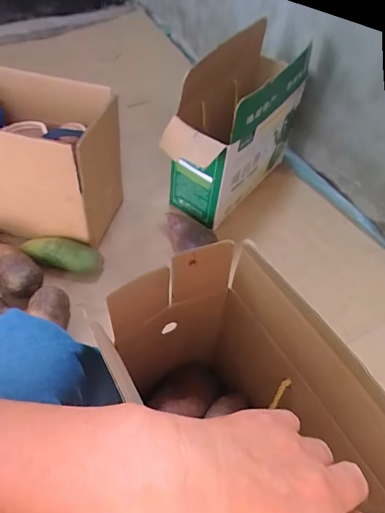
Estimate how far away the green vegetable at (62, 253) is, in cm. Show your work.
Edge pixels: (21, 245), (103, 266)
True size ≈ 18.2 cm
Size in the image = √((103 - 21)² + (266 - 245)²) = 85 px
Focal length ≈ 390 px
Depth = focal length · true size / size in the image = 390 · 18.2 / 85 = 83.5 cm
